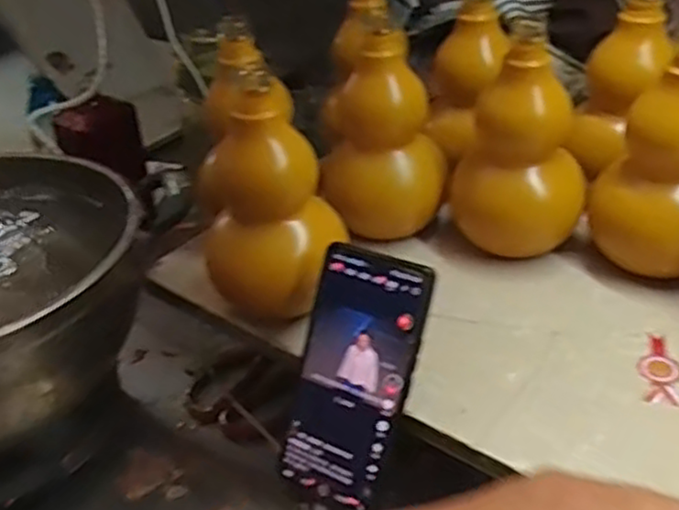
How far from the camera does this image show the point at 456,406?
0.447 m

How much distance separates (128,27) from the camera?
3.400 feet

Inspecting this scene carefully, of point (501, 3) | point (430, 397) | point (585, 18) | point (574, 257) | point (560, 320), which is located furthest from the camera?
point (585, 18)

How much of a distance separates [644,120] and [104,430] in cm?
47.4

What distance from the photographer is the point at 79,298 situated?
18.65 inches

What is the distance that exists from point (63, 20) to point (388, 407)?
0.819 m

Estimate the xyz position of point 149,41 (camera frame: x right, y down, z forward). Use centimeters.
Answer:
(-28.3, -31.8, 109.4)

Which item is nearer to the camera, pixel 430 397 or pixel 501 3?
pixel 430 397

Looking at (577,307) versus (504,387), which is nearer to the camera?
(504,387)

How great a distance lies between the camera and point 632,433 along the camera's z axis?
0.417m

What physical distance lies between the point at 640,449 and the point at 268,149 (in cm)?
28.9

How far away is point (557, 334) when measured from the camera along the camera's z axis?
49.3 cm

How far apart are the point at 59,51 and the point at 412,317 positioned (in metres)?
0.798

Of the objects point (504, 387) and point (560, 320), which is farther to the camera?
point (560, 320)

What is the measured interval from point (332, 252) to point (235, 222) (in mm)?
89

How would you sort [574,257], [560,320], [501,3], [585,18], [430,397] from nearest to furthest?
1. [430,397]
2. [560,320]
3. [574,257]
4. [501,3]
5. [585,18]

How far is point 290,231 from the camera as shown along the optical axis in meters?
0.494

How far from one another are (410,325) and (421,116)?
200 mm

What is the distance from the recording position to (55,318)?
461mm

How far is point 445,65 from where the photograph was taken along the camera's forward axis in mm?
610

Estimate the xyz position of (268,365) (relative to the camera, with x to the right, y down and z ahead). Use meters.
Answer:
(-0.068, 0.105, 0.690)

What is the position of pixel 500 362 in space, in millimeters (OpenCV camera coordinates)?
(106, 71, 472)

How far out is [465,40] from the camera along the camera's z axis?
598 mm
